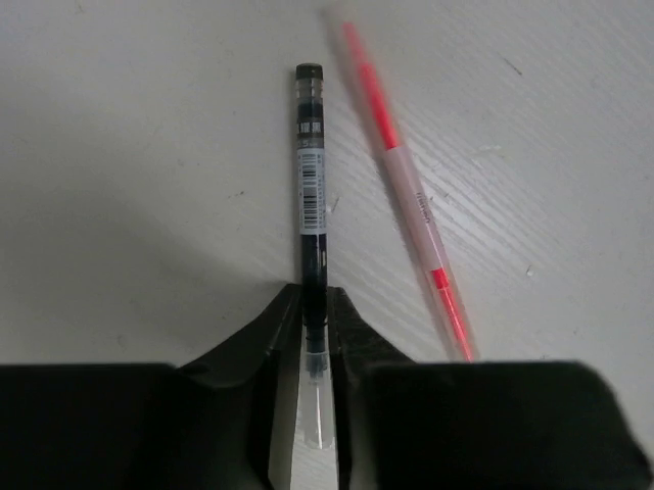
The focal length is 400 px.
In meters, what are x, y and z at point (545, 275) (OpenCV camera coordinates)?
(0.092, 0.010, 0.170)

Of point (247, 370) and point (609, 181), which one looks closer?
point (247, 370)

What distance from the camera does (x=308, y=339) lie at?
0.148 m

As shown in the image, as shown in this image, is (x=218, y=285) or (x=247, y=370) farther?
(x=218, y=285)

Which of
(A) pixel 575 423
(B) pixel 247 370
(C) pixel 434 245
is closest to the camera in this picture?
(A) pixel 575 423

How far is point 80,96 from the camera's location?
0.424ft

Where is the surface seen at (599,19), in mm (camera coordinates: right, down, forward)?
(106, -91, 156)

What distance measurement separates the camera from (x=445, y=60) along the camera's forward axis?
148 mm

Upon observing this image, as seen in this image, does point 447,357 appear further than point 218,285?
Yes

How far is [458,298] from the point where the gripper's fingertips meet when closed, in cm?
6.0

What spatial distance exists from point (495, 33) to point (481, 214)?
0.226ft

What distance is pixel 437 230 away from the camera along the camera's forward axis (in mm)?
158

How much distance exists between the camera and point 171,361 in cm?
14.8

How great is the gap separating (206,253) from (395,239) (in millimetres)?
71

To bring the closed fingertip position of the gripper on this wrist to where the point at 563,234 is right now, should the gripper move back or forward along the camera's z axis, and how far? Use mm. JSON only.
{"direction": "forward", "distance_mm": 19}

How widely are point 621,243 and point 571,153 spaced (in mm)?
48

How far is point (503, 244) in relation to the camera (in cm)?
16.4

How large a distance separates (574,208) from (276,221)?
0.410ft

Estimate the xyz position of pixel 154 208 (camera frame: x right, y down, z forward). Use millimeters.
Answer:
(-61, -15, 138)

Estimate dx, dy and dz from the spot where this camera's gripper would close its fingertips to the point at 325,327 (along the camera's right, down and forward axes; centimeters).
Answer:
(0.4, 1.2, 0.0)

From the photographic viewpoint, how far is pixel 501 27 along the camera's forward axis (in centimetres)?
15.0

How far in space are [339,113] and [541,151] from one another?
0.276ft

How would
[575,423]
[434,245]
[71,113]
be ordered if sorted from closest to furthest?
[575,423] → [71,113] → [434,245]

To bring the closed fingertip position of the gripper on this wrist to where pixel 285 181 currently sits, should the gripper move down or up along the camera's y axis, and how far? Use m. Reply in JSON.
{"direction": "up", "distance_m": 0.041}

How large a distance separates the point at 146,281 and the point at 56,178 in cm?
4.5

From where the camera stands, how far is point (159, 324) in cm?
14.5

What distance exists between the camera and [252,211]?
0.473ft
